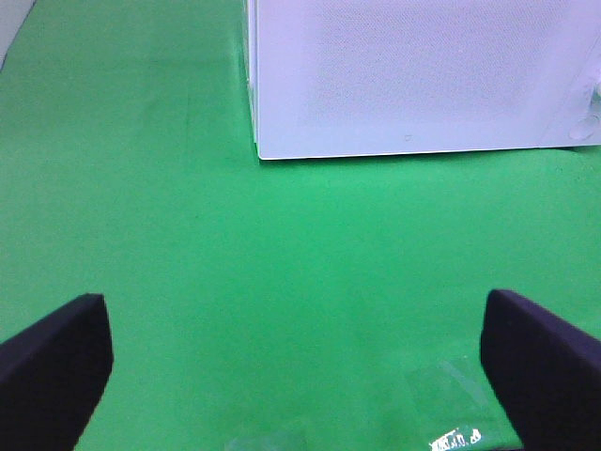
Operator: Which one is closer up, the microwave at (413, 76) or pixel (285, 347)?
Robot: pixel (285, 347)
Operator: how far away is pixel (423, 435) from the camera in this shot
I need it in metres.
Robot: approximately 0.35 m
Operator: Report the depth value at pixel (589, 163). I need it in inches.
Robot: approximately 23 in
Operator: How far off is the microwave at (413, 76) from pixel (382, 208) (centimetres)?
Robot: approximately 14 cm
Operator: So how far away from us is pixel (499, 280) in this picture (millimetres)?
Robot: approximately 452 mm
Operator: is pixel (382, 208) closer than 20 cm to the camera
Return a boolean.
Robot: false
